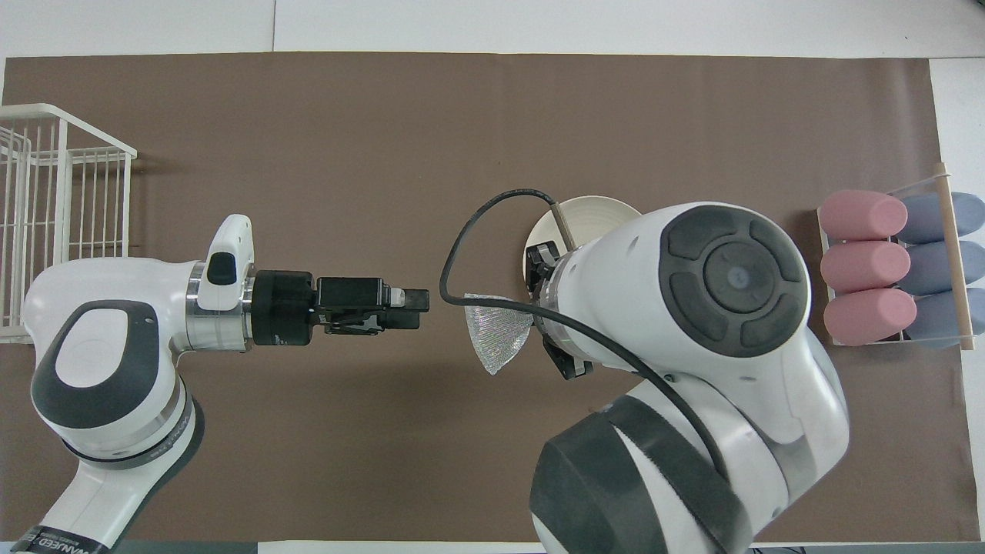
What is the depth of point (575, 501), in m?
0.256
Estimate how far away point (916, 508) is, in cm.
81.4
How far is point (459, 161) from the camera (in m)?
0.882
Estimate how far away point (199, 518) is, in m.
0.808
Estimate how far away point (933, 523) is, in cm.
81.2
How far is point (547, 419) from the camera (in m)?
0.831
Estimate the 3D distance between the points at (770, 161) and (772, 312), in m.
0.770
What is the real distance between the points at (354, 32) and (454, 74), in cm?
19.1
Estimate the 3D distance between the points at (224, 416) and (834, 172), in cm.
106.9
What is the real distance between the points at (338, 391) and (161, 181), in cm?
46.0
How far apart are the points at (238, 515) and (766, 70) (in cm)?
111.6
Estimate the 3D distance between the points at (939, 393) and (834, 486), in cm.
23.1
